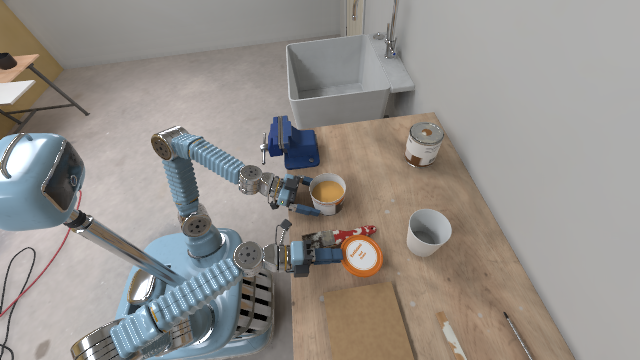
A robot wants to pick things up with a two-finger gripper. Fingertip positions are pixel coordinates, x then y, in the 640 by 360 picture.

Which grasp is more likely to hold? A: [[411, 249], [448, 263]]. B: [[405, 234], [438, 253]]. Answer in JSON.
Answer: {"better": "B", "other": "slips"}

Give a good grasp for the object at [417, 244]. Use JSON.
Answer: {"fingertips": [[404, 237], [439, 252]]}

